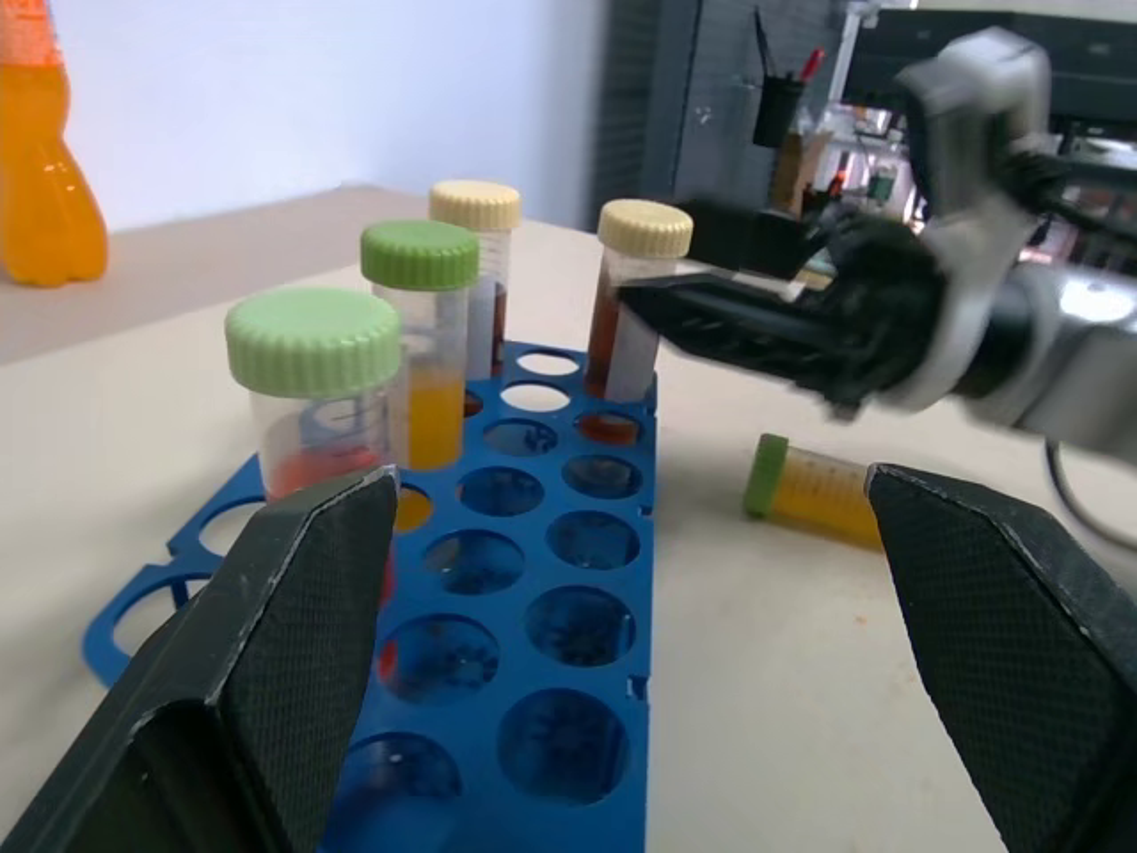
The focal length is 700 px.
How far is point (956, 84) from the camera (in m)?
0.20
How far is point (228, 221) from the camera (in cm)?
63.1
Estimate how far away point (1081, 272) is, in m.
0.24
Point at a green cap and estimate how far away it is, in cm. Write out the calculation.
Pixel: (766, 477)
Endpoints: (755, 513), (776, 436)
Size in the image = sqrt((776 - 755)**2 + (513 - 436)**2) = 80 px
Physical size ~ 3.4 cm
Depth = focal length * physical size / size in the image = 700 * 3.4 / 80 = 29.8 cm
